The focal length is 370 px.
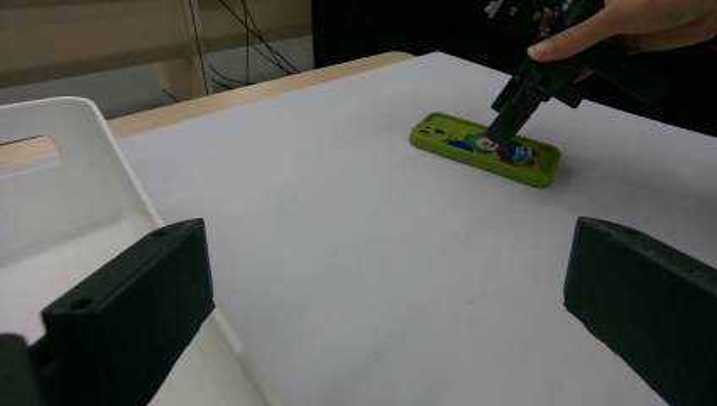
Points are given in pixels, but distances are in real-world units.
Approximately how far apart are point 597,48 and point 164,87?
2.218 m

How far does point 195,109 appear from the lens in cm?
48.3

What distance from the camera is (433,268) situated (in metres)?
0.266

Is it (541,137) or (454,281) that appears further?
(541,137)

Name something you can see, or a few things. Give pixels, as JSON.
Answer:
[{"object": "case", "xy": [486, 148]}]

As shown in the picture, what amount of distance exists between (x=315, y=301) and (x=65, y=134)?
0.194 meters

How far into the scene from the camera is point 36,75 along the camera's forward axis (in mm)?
1284

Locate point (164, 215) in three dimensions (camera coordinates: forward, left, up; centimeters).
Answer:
(29.1, 15.4, -1.0)

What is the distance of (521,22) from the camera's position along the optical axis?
1.032 feet

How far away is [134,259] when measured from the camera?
0.226ft

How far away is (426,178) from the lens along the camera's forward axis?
35.8 cm

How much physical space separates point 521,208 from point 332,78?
38.8cm

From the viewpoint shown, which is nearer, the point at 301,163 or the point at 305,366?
the point at 305,366

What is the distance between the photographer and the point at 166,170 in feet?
1.112

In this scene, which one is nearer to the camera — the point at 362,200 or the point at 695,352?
the point at 695,352

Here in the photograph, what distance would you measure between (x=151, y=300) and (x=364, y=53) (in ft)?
5.250

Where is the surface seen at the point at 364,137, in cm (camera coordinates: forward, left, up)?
(41.4, -0.8, 7.4)

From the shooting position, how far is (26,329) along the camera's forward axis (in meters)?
0.210
